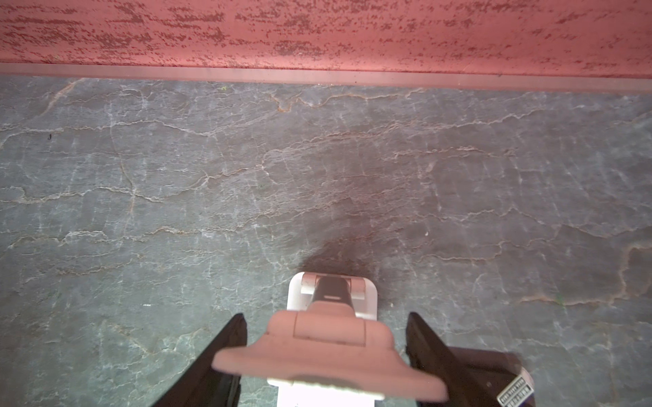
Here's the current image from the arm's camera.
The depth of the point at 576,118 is 22 cm.
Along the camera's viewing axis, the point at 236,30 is 23 cm out.
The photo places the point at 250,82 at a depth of 25 cm.
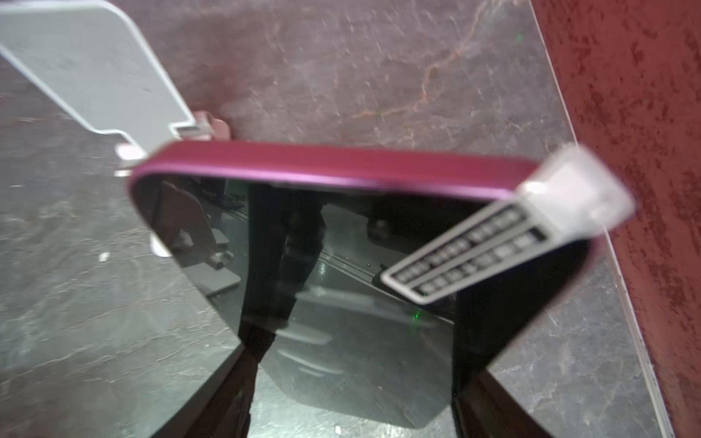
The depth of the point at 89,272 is 20 cm.
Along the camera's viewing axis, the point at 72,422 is 18 cm out.
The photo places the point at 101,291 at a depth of 20 cm.
